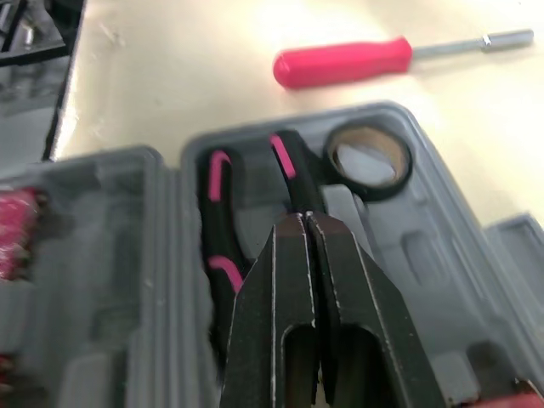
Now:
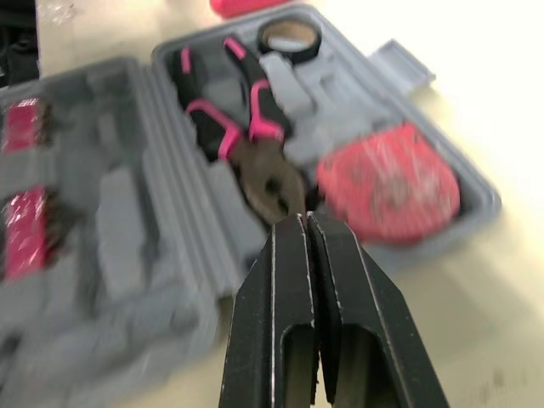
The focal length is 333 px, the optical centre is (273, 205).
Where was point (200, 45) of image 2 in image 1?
[245, 149]
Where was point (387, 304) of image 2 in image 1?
on the gripper
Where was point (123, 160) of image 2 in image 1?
[111, 319]
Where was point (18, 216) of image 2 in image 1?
out of view
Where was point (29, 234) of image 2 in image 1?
out of view
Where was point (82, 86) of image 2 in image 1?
[89, 179]
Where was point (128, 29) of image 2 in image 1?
[170, 80]
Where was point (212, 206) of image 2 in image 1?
out of view
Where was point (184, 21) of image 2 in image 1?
[238, 82]
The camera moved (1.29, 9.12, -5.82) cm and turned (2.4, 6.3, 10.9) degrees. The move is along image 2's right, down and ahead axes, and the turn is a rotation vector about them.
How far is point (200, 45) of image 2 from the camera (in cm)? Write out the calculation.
In image 1: (245, 149)
Lens distortion: small
With the camera's turn undone = (245, 149) rotated by (-2.4, -6.3, -10.9) degrees = (199, 172)
Disparity in y = 172 − 45 = 127 px
Pixels from centre = 172 − 205 = -33 px
Depth = (focal length × move down − pixels from centre × move ahead) ÷ disparity = (333 × 9.12 − (-33) × (-5.82)) ÷ 127 = (3036.96 − 192.06) ÷ 127 = 2844.9 ÷ 127 = 22.4 cm
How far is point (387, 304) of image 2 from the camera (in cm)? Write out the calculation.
In image 1: it moves with the camera, so can't triangulate
Depth by eye ≈ 6.1 cm
